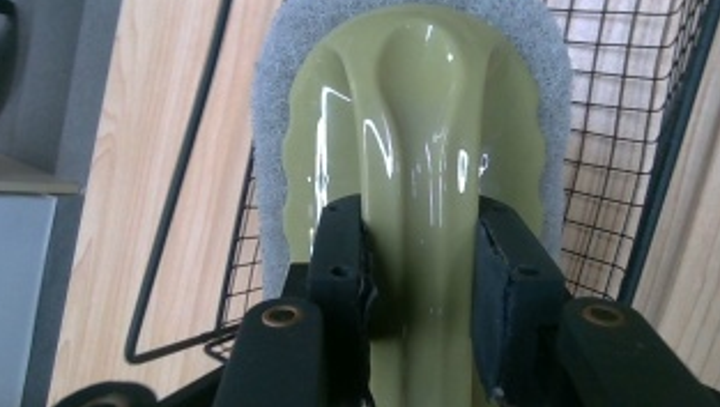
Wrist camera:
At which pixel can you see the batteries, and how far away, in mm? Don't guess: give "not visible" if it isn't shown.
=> not visible
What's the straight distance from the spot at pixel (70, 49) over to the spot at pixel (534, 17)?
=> It's about 1650 mm.
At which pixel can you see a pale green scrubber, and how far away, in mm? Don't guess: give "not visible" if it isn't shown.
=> (417, 164), 89 mm
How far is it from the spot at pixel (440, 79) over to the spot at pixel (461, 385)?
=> Roughly 55 mm in a straight line.
